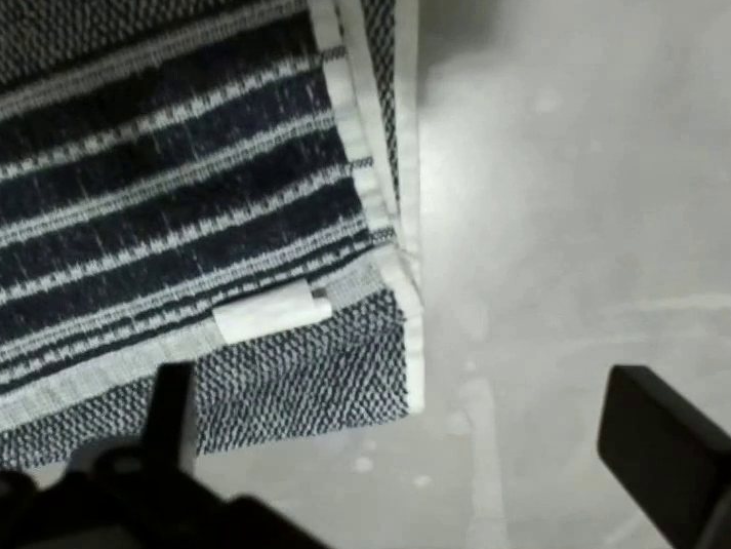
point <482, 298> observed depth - 311 millimeters
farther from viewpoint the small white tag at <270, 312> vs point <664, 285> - point <664, 285>
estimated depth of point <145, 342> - 255 millimeters
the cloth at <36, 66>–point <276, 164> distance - 81 millimeters
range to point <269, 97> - 233 millimeters
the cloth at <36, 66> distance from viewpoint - 226 millimeters
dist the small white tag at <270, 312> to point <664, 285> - 161 millimeters
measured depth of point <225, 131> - 236 millimeters
